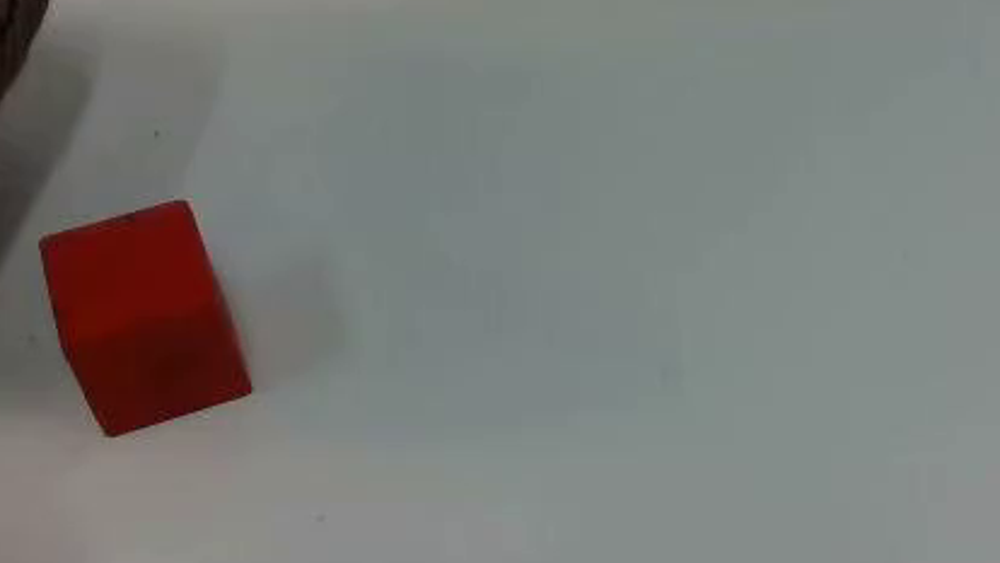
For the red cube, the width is 4.9 cm.
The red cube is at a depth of 45.6 cm.
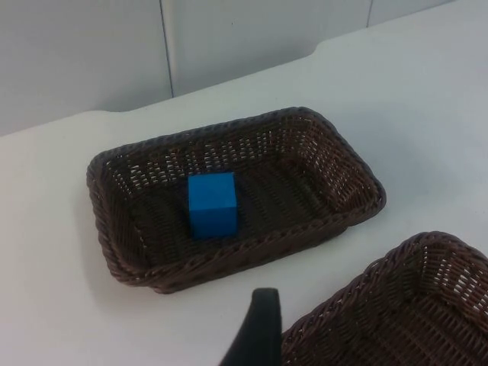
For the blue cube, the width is 5.1 cm.
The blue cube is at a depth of 48.0 cm.
